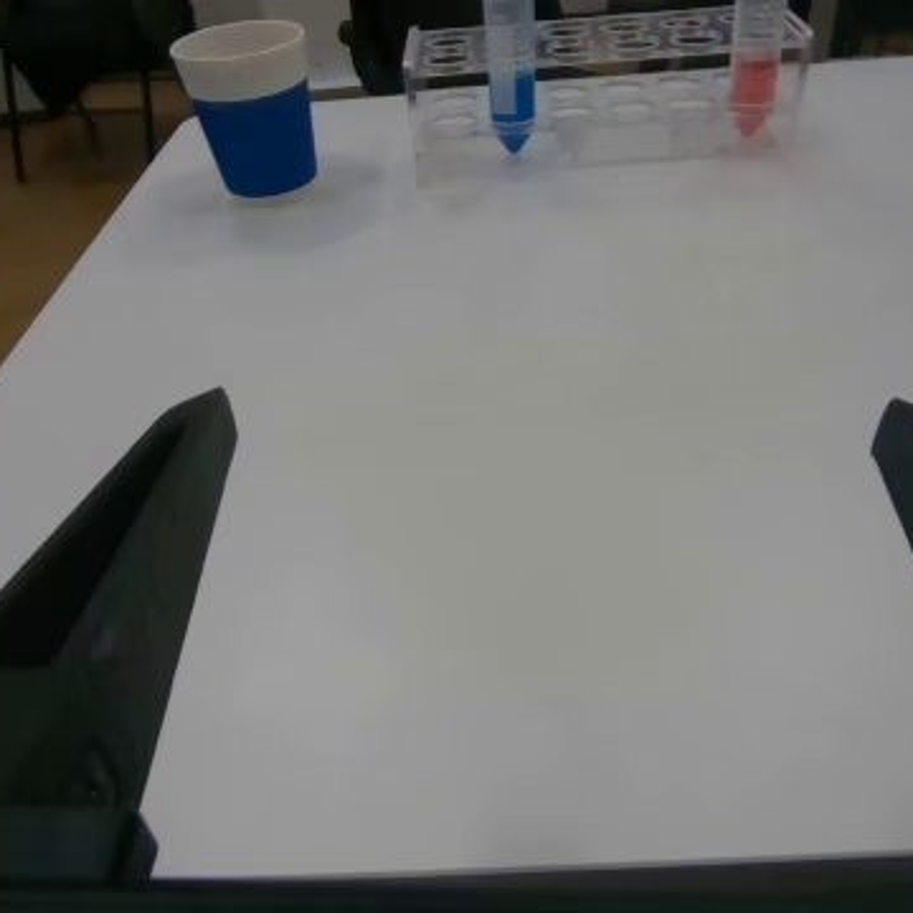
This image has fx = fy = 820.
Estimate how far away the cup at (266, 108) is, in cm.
46.3
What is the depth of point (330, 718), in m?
0.249
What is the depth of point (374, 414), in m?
0.353
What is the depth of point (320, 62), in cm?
205.3
